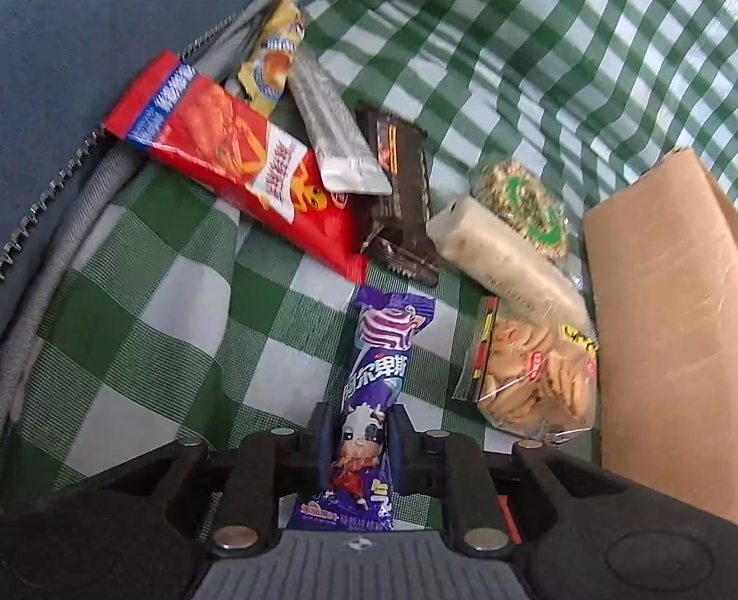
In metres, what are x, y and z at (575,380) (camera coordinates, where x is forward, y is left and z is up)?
(0.176, -0.095, -0.036)

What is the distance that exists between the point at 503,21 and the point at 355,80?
0.254m

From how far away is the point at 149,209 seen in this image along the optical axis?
0.151 m

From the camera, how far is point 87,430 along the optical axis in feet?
0.373

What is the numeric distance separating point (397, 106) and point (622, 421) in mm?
286

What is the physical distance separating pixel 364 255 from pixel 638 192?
27.3cm

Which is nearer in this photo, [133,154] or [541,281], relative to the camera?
[133,154]

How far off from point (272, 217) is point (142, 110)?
76mm

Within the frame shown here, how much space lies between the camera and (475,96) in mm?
347

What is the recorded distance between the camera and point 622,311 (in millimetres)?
300

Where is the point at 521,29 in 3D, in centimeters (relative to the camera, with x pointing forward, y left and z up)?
(39.7, -17.6, 31.4)

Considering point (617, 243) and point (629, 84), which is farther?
point (629, 84)

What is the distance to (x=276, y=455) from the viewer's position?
0.091 metres

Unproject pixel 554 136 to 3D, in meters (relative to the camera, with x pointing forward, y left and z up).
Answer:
(0.427, -0.211, 0.187)

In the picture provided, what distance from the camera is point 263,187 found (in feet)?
0.589

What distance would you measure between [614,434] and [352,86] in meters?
0.317

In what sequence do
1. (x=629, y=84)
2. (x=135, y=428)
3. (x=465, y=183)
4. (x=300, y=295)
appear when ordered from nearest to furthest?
(x=135, y=428)
(x=300, y=295)
(x=465, y=183)
(x=629, y=84)

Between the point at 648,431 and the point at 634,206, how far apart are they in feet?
0.653

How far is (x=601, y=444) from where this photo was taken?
0.263 meters

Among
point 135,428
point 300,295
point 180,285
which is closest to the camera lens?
point 135,428

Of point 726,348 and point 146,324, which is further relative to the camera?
point 726,348

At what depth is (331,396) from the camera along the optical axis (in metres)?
0.180

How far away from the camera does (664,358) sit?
244 millimetres
